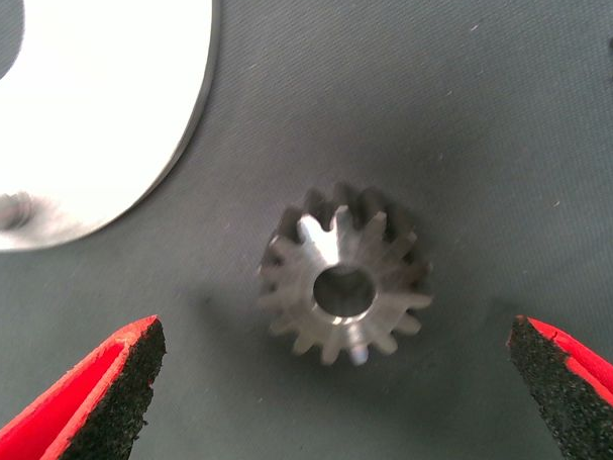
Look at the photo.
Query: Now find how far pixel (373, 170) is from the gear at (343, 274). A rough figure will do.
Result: 3 cm or so.
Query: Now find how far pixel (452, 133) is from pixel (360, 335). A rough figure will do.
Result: 6 cm or so.
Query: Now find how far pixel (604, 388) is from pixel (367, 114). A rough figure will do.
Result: 8 cm or so.
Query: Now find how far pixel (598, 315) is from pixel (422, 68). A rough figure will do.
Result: 9 cm or so.
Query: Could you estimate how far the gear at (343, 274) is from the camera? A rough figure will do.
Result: About 11 cm.
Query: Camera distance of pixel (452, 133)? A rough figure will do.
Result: It's 10 cm away.
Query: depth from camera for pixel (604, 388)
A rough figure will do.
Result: I'd estimate 7 cm.
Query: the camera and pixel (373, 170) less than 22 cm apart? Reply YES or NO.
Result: YES.
